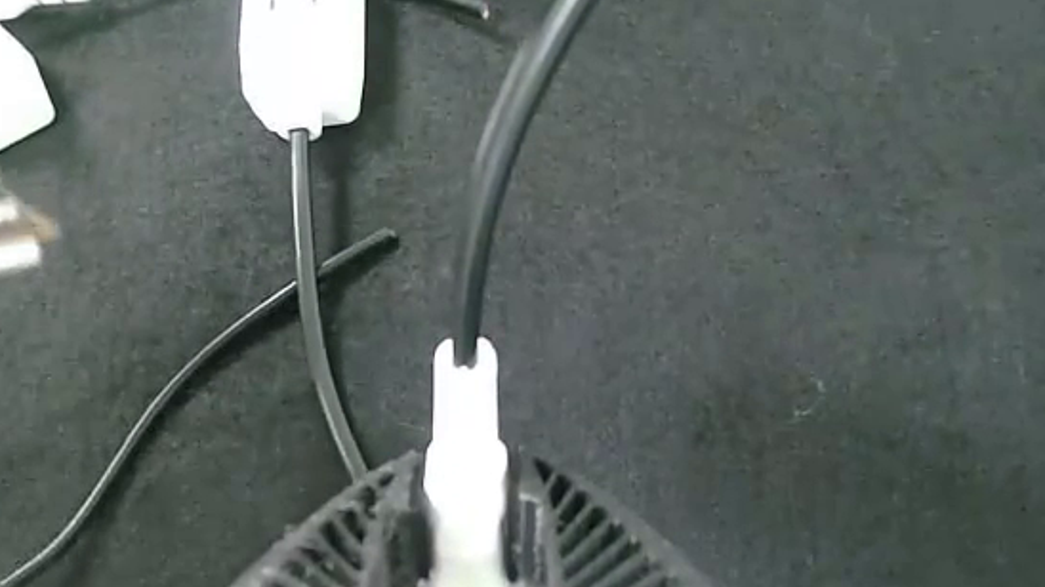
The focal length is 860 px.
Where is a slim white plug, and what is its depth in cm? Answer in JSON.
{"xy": [464, 496], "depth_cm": 12.3}
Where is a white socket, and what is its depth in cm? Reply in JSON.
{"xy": [302, 35], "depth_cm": 22.4}
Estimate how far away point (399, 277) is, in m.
0.221
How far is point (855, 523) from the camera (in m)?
0.186
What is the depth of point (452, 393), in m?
0.129
